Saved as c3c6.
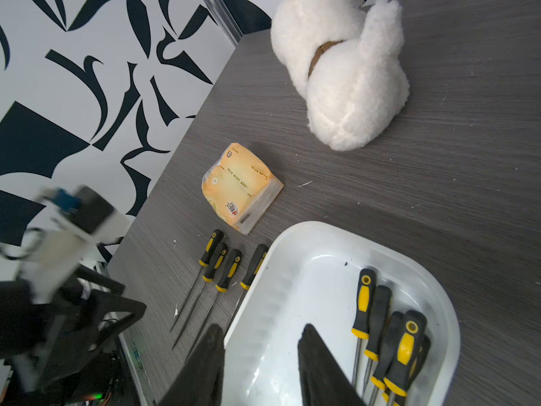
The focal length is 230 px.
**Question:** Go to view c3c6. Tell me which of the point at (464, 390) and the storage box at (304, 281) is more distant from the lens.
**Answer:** storage box at (304, 281)

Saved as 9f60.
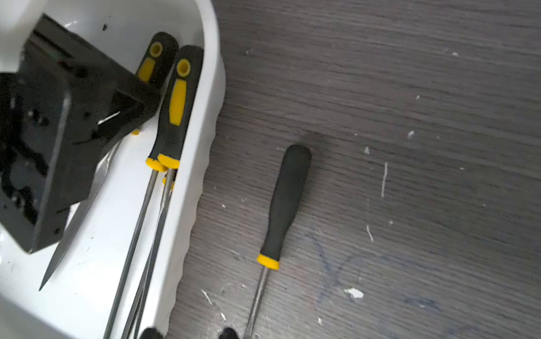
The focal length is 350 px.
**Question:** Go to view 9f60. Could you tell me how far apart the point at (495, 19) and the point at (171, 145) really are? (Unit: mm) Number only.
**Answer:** 164

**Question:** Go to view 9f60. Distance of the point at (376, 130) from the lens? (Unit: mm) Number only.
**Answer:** 193

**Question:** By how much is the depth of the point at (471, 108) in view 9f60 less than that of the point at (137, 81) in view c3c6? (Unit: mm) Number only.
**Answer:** 377

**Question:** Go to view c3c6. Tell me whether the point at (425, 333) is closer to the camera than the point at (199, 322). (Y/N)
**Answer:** Y

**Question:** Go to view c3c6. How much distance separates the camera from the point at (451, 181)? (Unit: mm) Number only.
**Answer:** 237

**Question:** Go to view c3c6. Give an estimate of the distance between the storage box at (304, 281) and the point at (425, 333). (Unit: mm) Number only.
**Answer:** 119

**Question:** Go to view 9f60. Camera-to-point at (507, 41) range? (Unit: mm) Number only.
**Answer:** 186

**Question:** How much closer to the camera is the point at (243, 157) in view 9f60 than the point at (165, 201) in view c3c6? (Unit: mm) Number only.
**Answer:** 349

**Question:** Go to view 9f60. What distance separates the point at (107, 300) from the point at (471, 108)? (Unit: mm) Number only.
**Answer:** 221

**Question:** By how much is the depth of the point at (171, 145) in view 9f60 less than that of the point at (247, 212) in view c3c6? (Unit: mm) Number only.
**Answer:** 158

